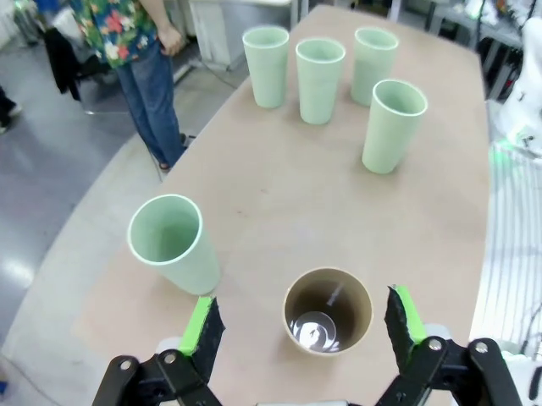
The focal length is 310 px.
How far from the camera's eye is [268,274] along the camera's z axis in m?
0.459

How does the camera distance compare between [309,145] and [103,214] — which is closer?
[309,145]

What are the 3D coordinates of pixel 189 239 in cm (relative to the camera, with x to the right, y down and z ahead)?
(-11.3, 4.4, 41.2)

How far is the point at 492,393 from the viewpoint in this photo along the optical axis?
0.058 m

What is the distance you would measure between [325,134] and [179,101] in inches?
69.83

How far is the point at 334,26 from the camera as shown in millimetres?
837

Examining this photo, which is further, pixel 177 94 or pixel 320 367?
pixel 177 94

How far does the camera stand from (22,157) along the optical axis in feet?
6.422

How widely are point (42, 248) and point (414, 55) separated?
6.924 ft

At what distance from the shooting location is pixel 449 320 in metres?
0.401

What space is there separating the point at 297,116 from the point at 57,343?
5.286 feet

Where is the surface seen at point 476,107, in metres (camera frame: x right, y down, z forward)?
(0.532, -0.261, 0.645)

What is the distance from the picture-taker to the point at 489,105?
2.786ft

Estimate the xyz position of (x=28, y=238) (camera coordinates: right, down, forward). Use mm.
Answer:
(-1599, 197, 1563)

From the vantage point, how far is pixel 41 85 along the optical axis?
2549 mm

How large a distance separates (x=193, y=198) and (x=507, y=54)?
7.004 ft

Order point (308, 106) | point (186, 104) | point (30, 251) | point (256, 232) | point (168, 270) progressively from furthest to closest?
1. point (186, 104)
2. point (30, 251)
3. point (308, 106)
4. point (256, 232)
5. point (168, 270)

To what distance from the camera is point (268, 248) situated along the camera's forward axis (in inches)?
18.97

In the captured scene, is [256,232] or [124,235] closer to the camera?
[256,232]

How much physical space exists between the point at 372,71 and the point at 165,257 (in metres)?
0.512

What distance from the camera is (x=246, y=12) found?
1.981m

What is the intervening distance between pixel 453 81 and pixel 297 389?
2.722 ft

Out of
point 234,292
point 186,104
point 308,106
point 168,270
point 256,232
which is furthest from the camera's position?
point 186,104
